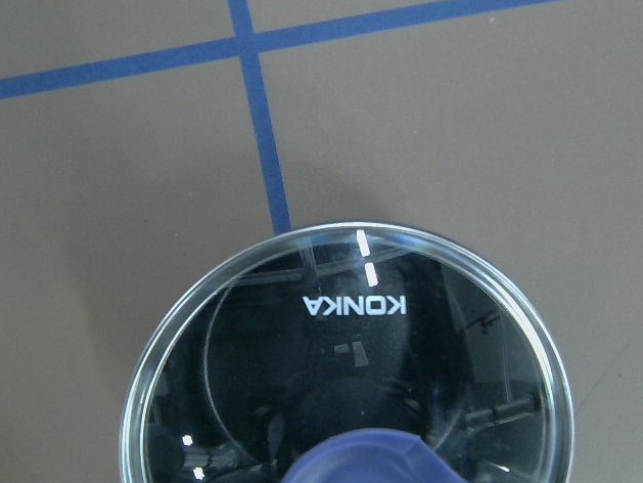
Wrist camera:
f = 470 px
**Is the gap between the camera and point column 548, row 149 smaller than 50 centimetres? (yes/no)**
yes

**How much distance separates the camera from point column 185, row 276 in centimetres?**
26.2

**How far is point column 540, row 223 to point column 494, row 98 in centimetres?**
7.5

